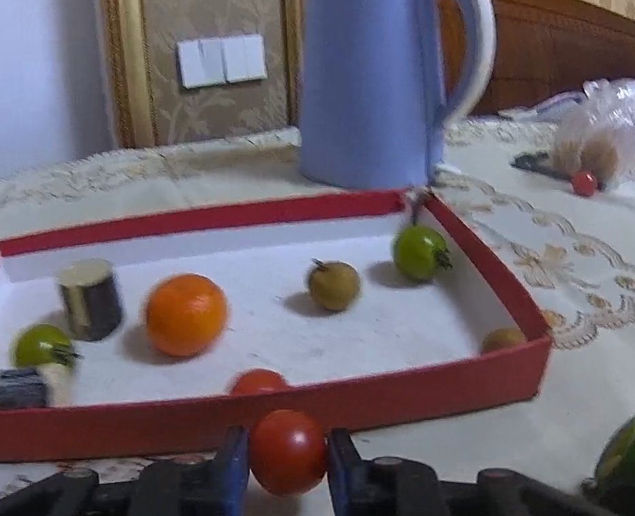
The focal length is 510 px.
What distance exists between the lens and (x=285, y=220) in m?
0.352

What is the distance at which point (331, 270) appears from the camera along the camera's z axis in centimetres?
27.6

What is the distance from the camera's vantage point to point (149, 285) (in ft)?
1.017

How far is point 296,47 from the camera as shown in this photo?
0.978m

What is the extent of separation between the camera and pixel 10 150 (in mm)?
822

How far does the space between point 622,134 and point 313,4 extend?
1.124 feet

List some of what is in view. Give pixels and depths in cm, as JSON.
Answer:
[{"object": "brownish fruit", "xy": [334, 285], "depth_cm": 27.3}, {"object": "red cherry tomato", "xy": [288, 453], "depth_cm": 12.9}, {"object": "blue kettle", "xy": [380, 71], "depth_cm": 43.3}]

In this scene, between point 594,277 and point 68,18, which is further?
point 68,18

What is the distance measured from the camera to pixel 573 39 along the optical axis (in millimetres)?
1414

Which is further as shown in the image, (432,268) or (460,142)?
(460,142)

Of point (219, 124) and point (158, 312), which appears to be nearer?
point (158, 312)

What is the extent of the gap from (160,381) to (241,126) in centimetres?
82.2

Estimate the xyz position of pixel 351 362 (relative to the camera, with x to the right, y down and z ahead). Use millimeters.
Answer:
(17, 51, 243)

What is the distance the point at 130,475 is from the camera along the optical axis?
0.176 metres

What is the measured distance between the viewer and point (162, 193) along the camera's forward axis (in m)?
0.479

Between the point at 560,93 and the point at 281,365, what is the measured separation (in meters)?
1.535

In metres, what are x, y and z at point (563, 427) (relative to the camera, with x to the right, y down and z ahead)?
(0.111, 0.072, 0.196)

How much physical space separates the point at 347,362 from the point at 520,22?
4.529 feet
